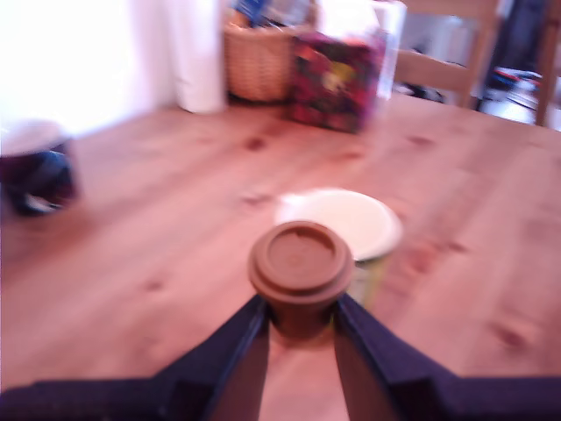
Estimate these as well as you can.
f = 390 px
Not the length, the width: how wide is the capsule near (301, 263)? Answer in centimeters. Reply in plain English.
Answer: I'd estimate 2.8 cm.
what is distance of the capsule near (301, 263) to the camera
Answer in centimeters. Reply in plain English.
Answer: That's 11.2 cm.
